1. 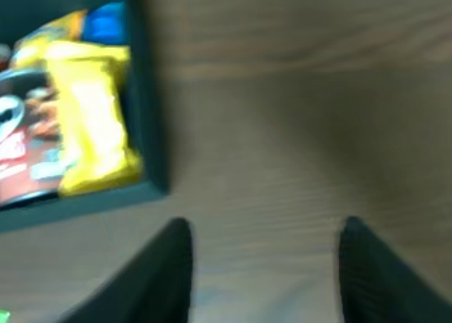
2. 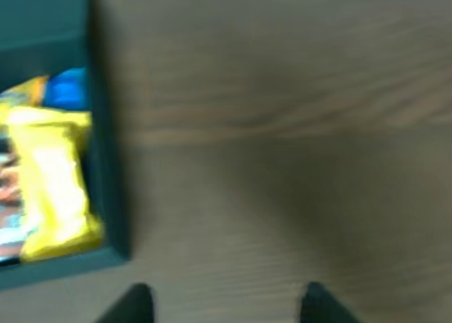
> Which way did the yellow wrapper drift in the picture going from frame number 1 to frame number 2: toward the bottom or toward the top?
toward the bottom
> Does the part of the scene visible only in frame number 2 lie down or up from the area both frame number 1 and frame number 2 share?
up
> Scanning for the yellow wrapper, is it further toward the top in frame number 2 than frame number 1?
no
